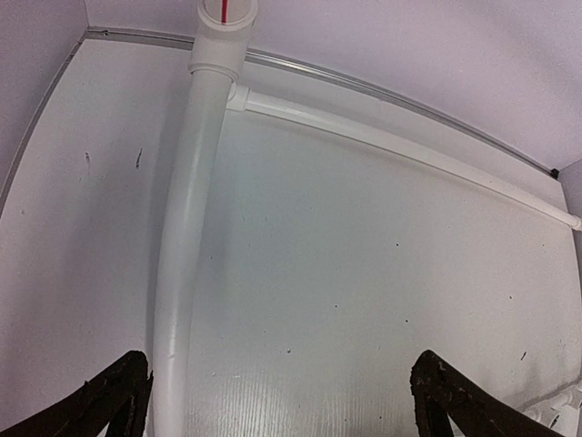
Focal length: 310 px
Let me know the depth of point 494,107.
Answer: about 49.1 cm
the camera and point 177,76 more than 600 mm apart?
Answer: no
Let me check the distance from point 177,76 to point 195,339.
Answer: about 32.2 cm
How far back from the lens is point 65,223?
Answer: about 27.1 cm
